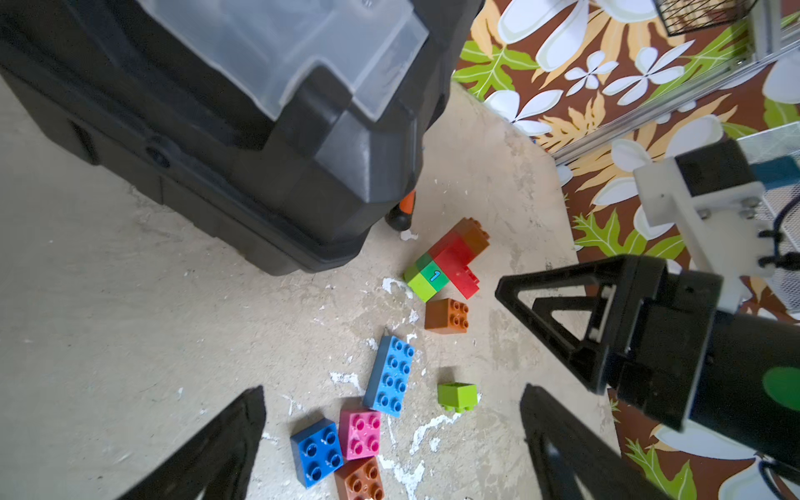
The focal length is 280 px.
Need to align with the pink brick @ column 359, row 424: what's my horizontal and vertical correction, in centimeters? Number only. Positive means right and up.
-3.2, -14.8

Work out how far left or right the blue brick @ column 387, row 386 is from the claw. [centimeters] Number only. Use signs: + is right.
-0.9

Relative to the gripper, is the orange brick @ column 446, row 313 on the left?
no

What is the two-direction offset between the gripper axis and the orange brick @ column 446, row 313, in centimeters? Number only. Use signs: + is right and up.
5.6, -12.0

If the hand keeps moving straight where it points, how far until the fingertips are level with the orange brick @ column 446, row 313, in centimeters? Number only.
18.9

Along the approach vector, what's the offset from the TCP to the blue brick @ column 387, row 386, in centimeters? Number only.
11.6

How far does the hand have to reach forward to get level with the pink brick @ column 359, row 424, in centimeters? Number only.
8.7

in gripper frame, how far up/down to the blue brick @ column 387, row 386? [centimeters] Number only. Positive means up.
-14.0

